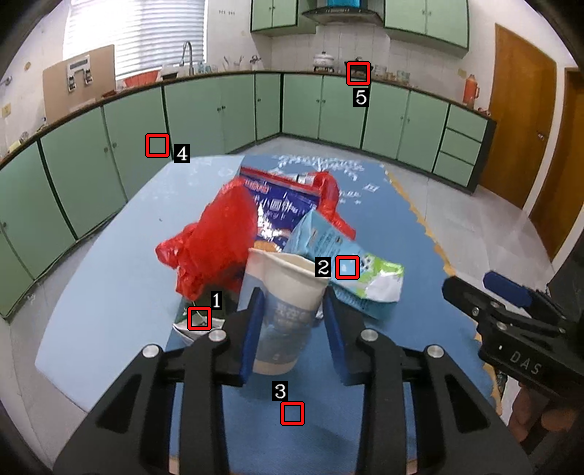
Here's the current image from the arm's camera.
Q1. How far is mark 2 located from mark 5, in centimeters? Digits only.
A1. 241.9

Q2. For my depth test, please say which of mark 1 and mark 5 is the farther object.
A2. mark 5

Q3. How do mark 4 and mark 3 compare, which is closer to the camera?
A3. mark 3

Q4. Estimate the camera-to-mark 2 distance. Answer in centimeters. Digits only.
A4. 19.7

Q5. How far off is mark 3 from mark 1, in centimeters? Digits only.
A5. 10.9

